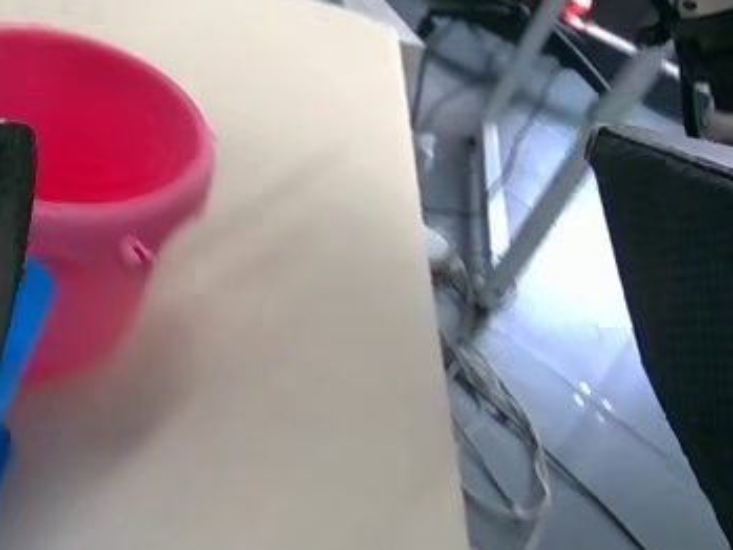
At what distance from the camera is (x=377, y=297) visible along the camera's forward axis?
0.39 meters

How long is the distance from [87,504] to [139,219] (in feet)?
0.30

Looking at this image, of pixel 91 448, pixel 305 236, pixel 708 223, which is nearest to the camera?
pixel 708 223

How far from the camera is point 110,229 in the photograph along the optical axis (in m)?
0.23

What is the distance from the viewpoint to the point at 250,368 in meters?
0.33

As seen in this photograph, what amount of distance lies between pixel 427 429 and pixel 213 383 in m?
0.09

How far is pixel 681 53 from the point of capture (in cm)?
32.9

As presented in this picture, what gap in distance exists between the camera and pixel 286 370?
334 mm

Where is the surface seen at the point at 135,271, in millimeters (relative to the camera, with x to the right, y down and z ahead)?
(-73, -1, 255)

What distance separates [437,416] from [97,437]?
139 millimetres

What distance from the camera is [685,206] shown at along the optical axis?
85 millimetres

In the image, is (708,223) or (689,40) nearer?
(708,223)

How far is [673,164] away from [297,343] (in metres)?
0.27

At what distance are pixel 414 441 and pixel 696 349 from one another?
10.10 inches

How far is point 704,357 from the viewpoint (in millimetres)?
83

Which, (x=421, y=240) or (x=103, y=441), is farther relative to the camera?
(x=421, y=240)

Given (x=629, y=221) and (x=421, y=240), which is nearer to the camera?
(x=629, y=221)

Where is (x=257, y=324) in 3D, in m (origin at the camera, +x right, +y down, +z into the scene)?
(-0.047, 0.021, 0.347)

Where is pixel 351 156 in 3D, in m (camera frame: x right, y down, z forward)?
(-0.010, -0.068, 0.480)

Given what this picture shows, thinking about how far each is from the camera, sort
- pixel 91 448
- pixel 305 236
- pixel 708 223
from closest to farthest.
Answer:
pixel 708 223 → pixel 91 448 → pixel 305 236

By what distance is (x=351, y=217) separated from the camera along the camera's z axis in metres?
0.43

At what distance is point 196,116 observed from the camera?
0.27 m
